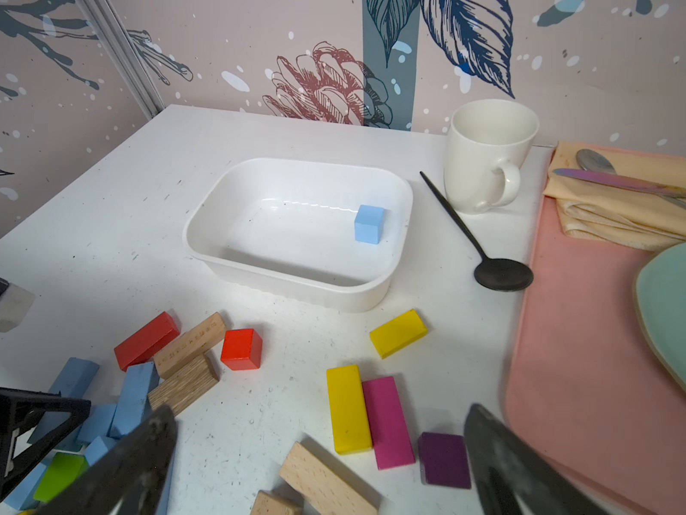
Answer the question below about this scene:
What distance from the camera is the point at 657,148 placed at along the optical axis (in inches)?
16.60

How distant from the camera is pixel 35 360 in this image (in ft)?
1.015

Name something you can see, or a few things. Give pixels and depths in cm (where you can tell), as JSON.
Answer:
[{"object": "black spoon", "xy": [501, 274], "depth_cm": 30.2}, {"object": "white tray", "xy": [289, 285]}]

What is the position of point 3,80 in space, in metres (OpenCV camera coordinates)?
(-0.595, -0.288, 0.455)

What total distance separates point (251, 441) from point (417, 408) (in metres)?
0.147

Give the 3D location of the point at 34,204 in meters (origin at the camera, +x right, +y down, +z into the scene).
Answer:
(-0.621, -0.100, 0.531)

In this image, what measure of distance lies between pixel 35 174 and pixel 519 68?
860 mm

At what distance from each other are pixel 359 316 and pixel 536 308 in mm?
169

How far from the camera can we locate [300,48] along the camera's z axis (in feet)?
1.609

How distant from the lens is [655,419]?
23.9 cm

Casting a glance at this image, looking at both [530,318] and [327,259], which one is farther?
[327,259]

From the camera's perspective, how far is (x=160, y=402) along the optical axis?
26.0 cm

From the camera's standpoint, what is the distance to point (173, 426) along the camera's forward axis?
0.092m

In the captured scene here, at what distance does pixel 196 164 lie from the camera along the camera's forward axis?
0.502 metres

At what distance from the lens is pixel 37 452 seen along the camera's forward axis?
0.665 feet

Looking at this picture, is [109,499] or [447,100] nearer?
[109,499]

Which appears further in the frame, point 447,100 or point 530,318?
point 447,100

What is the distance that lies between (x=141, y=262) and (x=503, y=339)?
0.446 meters
